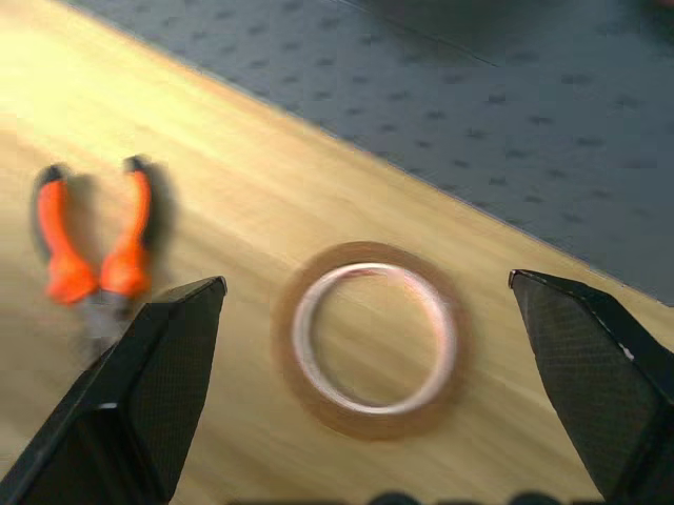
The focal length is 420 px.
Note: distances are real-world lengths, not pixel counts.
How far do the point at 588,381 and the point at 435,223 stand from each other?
20.2 cm

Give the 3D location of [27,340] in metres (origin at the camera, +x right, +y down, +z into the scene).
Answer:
(-0.157, 0.045, 0.213)

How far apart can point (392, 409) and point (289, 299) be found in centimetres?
8.2

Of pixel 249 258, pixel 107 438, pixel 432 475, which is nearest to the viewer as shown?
pixel 107 438

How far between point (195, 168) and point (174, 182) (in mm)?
17

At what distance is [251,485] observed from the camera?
19.6 cm

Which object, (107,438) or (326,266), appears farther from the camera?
(326,266)

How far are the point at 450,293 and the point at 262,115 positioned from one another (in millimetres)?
178

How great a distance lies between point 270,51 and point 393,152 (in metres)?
0.107

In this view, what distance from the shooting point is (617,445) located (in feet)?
0.223

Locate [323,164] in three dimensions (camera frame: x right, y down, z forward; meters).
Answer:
(-0.006, -0.060, 0.283)

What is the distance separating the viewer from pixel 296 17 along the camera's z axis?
274 millimetres

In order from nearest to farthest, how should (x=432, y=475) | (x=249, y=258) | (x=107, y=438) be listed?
(x=107, y=438) → (x=432, y=475) → (x=249, y=258)

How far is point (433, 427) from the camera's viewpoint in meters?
0.217

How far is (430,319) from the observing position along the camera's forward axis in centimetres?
24.4

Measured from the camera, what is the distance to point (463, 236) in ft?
0.883

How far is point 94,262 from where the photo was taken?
0.234m

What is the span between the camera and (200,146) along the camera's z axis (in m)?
0.281

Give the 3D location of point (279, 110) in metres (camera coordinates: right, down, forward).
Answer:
(-0.038, -0.102, 0.300)

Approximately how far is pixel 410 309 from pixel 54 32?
1.117ft

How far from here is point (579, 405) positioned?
78mm

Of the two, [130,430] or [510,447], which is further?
[510,447]

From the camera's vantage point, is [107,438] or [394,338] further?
[394,338]
